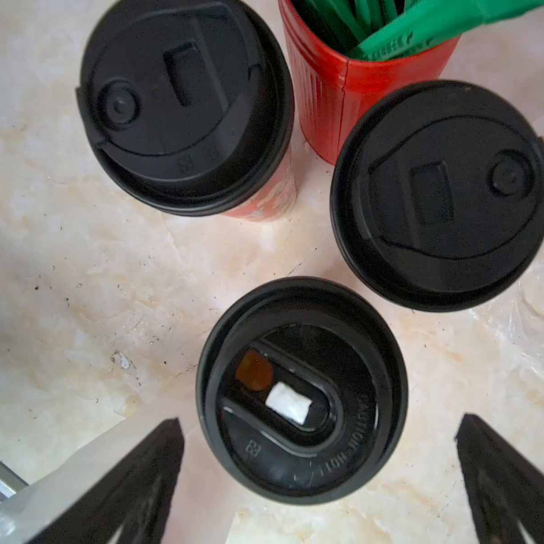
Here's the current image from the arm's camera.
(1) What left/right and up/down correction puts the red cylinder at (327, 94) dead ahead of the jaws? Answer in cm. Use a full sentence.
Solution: Lining up the fingers on the red cylinder at (327, 94) means moving them 0.6 cm right and 9.3 cm up.
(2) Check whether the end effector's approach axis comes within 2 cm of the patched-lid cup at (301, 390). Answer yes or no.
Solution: yes
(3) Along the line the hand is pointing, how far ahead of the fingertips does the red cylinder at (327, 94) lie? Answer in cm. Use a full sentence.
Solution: Measured along the approach axis, the fingertips are short of the red cylinder at (327, 94) by 13.6 cm.
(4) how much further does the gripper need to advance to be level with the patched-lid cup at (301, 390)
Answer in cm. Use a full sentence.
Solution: In the pointing direction, the distance still to close between the jaws and the patched-lid cup at (301, 390) is 2.3 cm.
